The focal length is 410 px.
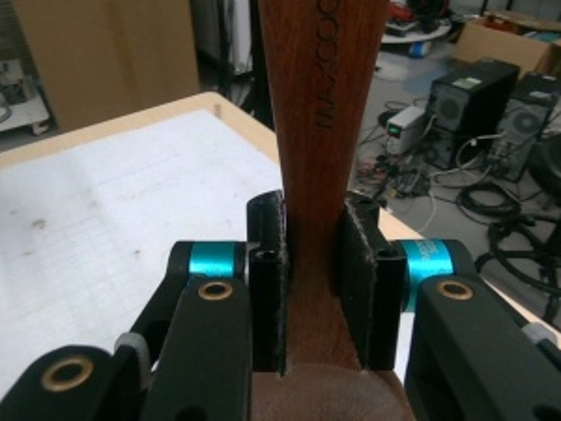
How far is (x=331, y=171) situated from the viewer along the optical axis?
8.2 centimetres

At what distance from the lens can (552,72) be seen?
7.070 ft

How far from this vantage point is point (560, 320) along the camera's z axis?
1178mm

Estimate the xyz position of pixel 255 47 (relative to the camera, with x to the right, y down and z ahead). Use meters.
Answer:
(-0.094, -0.600, 1.493)

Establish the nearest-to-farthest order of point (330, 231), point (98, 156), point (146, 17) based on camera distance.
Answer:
point (330, 231) → point (98, 156) → point (146, 17)

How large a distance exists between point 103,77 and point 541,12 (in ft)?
8.750

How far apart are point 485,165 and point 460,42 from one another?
3.618 feet

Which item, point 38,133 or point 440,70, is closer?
point 38,133

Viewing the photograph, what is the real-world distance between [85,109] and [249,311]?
2.180m

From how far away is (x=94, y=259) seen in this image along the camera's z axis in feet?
1.571

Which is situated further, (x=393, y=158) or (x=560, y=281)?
(x=393, y=158)

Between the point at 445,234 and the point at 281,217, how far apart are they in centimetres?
151.1

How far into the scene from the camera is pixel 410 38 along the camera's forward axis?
268.0cm

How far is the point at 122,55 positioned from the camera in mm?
1896

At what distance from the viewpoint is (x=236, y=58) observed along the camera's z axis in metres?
2.056

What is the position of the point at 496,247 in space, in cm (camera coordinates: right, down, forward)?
(65.9, 11.4, 126.0)

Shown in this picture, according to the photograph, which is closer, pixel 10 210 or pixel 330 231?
pixel 330 231

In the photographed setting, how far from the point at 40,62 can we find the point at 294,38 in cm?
210.9

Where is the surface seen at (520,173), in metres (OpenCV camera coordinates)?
(0.955, -0.149, 1.642)

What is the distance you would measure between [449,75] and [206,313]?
5.922 feet

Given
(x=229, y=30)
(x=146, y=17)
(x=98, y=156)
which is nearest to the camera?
(x=98, y=156)

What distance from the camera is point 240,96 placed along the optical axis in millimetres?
2072

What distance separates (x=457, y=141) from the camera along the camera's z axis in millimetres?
1650
